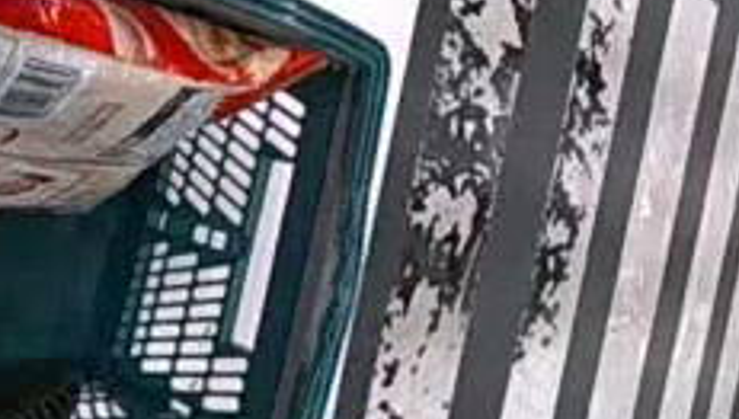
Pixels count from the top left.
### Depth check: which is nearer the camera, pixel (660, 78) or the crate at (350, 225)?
the crate at (350, 225)

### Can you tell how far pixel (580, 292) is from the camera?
2.70 metres

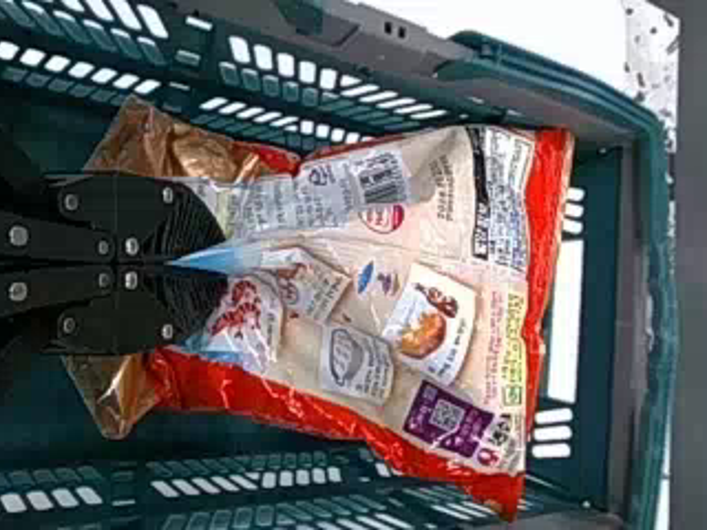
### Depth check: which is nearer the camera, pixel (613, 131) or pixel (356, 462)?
pixel (613, 131)

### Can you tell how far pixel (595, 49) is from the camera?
0.45 metres

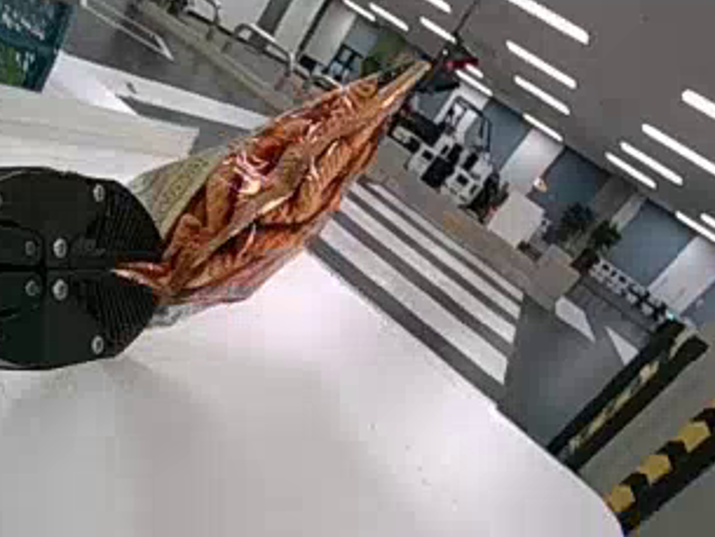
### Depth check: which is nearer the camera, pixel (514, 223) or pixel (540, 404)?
pixel (540, 404)

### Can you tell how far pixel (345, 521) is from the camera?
0.32 metres

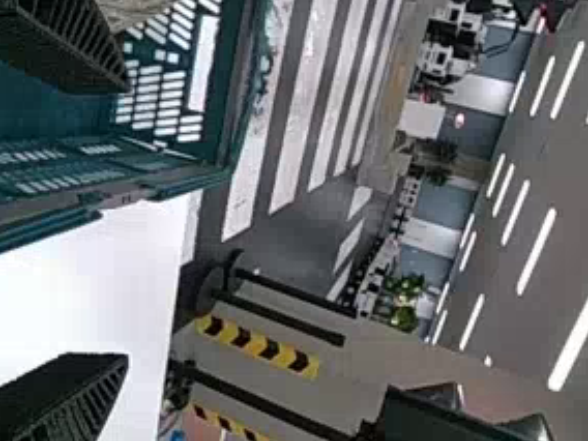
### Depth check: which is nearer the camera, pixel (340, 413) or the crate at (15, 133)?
the crate at (15, 133)

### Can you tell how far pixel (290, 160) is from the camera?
3.54 metres

